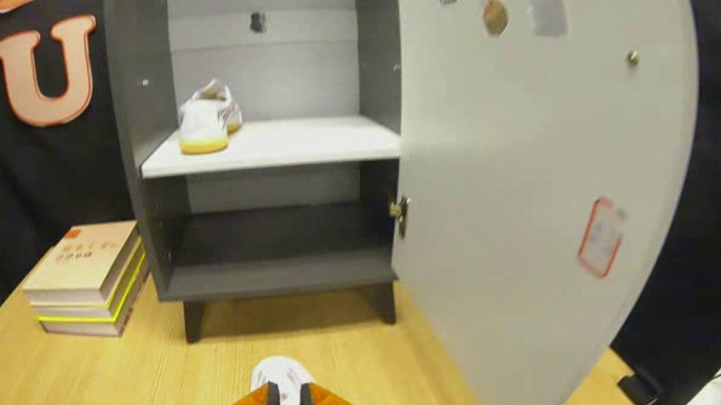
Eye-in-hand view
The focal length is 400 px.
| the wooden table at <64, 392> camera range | 0.397 metres |
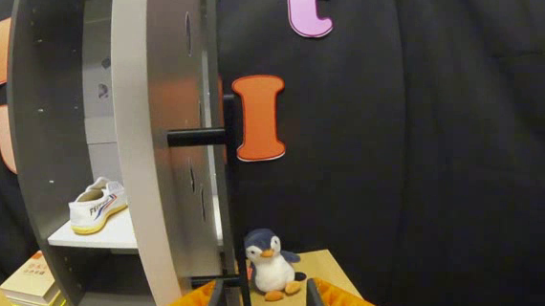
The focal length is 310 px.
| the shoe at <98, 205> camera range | 0.584 metres |
